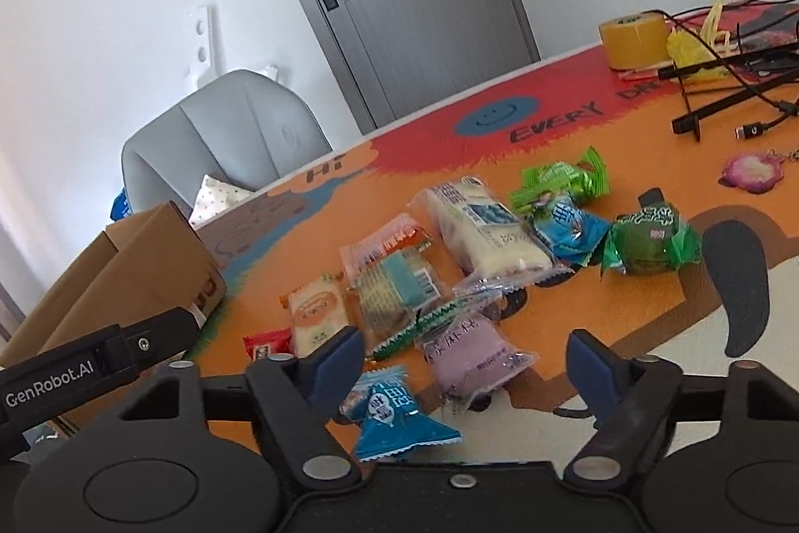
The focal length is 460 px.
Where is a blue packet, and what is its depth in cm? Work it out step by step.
Pixel: (571, 231)
Endpoints: (535, 207), (596, 248)
Size in the image = √((596 − 535)² + (248 − 207)²) = 73 px
True size ≈ 4.3 cm
Depth = focal length × true size ÷ size in the image = 460 × 4.3 ÷ 73 = 27.1 cm
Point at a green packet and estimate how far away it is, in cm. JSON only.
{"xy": [653, 239], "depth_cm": 20.9}
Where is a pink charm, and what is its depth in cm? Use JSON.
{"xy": [749, 172], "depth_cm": 26.0}
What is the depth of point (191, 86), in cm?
162.7
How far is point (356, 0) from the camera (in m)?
1.72
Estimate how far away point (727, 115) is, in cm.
32.9
